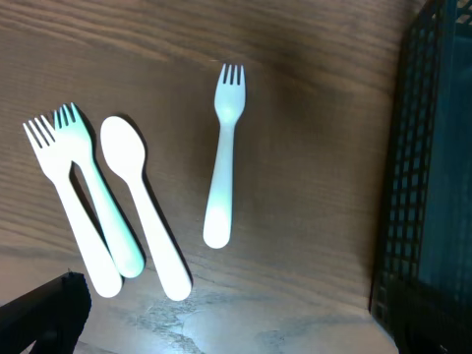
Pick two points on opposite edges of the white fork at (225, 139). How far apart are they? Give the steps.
Actual size ≈ 16.0 cm
Endpoints: (217, 248), (232, 66)
Size in pixels = √((232 - 217)² + (248 - 66)²) = 183 px
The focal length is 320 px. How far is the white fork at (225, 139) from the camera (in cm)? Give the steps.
Depth = focal length × actual size / size in pixels = 320 × 16.0 / 183 = 28.0 cm
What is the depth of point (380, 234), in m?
0.26
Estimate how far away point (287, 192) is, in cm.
27.3
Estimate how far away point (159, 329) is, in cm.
25.7
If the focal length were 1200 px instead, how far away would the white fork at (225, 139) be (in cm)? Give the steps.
Depth = focal length × actual size / size in pixels = 1200 × 16.0 / 183 = 104.9 cm
